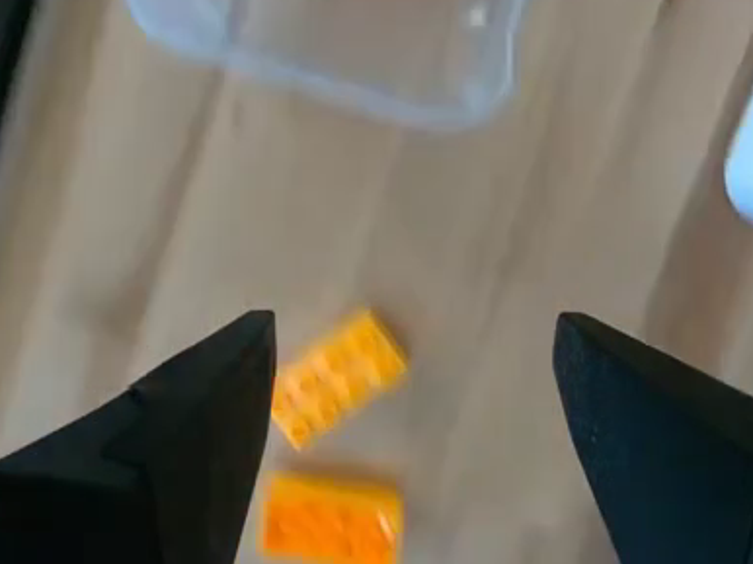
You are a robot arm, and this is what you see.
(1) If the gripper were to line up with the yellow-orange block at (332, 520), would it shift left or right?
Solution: left
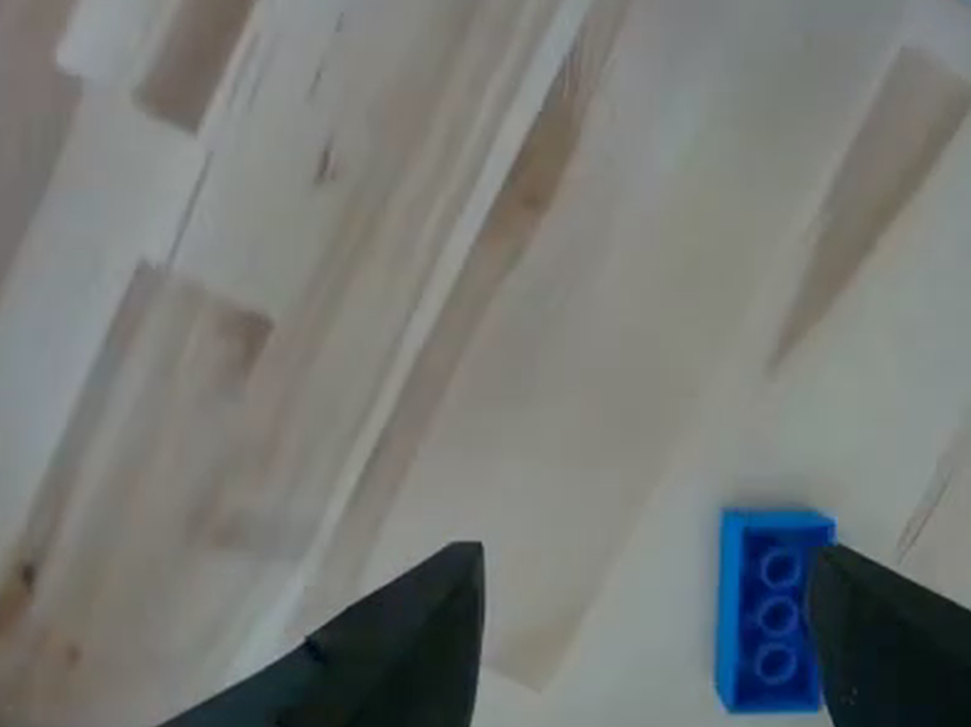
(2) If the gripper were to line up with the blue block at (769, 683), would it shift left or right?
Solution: right
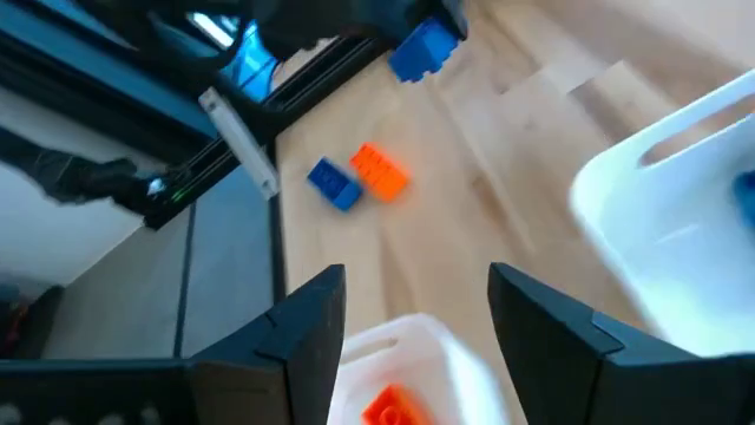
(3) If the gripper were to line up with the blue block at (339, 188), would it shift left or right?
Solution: left
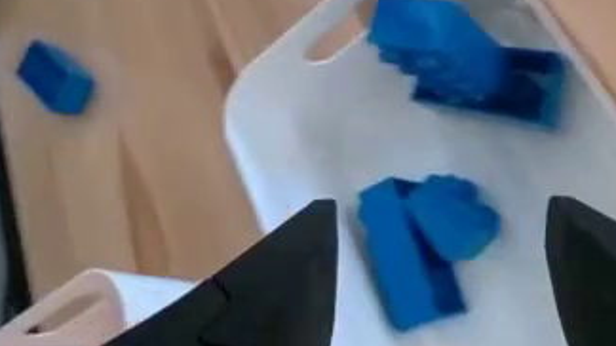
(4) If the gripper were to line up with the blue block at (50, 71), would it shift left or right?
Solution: left
